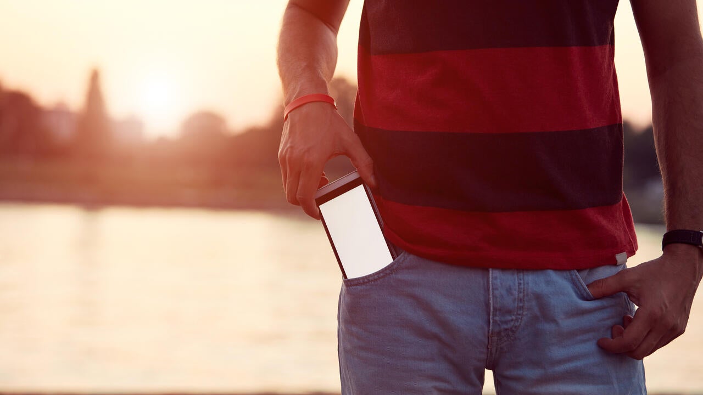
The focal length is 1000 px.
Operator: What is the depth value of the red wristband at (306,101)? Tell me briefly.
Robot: Approximately 1.28 metres.
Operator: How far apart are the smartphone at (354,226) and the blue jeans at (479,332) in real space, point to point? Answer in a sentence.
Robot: The distance is about 0.22 metres.
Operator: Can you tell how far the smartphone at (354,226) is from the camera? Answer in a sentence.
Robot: Its depth is about 1.30 metres.
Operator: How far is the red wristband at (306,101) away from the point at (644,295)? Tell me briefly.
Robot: Around 0.48 metres.
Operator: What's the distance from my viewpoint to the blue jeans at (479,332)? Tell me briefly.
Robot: 1.20 metres, roughly.
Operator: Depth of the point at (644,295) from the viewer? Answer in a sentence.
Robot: It's roughly 1.20 metres from the lens.
